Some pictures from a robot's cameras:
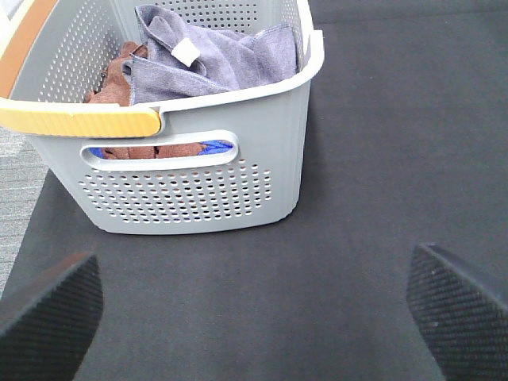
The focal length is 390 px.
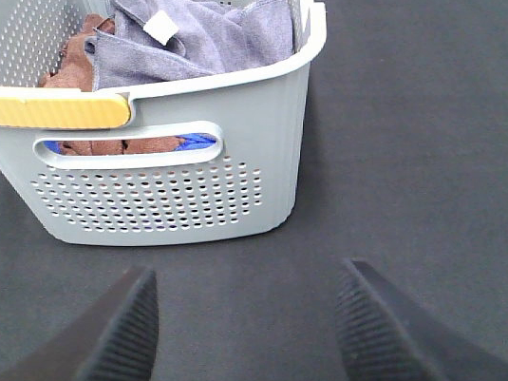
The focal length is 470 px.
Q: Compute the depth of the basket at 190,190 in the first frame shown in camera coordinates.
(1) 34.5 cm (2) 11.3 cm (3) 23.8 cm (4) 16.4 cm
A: (1)
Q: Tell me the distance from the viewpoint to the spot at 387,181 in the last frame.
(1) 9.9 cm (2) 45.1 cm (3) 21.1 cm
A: (2)
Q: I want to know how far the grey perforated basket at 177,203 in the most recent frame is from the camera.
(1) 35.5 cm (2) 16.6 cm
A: (1)
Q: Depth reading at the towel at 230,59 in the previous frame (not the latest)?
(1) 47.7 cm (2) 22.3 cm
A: (1)
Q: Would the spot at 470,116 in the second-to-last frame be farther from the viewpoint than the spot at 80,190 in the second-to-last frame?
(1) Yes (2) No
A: (1)
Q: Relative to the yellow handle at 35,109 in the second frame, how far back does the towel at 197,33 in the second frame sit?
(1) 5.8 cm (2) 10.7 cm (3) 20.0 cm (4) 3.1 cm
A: (3)
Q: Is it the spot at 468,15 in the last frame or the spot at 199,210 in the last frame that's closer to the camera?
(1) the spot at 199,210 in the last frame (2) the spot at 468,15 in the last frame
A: (1)
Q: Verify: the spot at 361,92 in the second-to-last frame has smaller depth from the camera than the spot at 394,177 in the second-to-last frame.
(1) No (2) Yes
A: (1)
